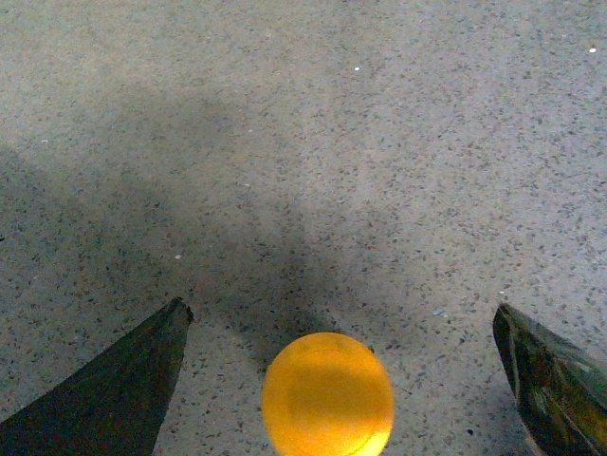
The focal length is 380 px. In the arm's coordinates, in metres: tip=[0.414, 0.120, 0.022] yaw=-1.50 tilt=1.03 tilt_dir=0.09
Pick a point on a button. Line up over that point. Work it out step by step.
Button: pixel (327, 395)
Where the gripper would land: (333, 326)
Error right in the image: about -0.002 m
Error up in the image: about -0.019 m
Image right, in the arm's axes = (cos(yaw), sin(yaw)) = (cos(-1.50), sin(-1.50)) = (0.071, -0.997)
Image up, in the arm's axes = (-sin(yaw), cos(yaw)) = (0.997, 0.071)
Move = error right * image right + error up * image up = -0.002 * (0.071, -0.997) + (-0.019) * (0.997, 0.071) = (-0.019, 0.001) m
Goal = tip + move = (0.414, 0.120) + (-0.019, 0.001) = (0.395, 0.121) m
Length of the move = sqrt((-0.019)^2 + 0.001^2) = 0.019 m
Already lined up (within 0.02 m)? 0.019 < 0.02, so yes
